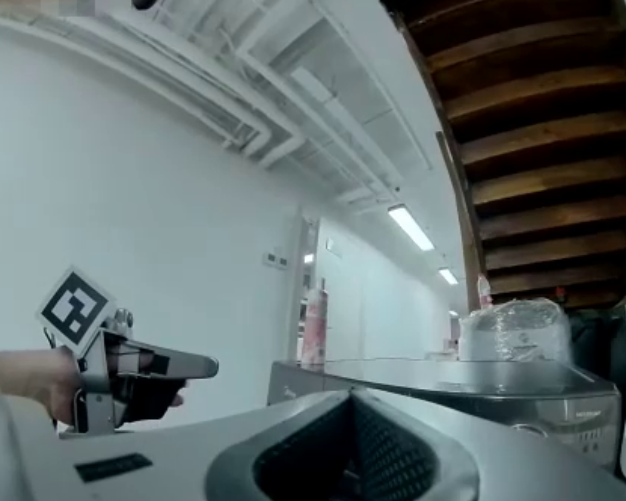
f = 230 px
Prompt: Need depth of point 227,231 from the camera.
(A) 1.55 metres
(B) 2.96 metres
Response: A

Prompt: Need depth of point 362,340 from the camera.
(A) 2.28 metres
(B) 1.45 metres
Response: A

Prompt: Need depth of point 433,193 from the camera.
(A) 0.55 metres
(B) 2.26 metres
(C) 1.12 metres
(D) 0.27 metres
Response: B

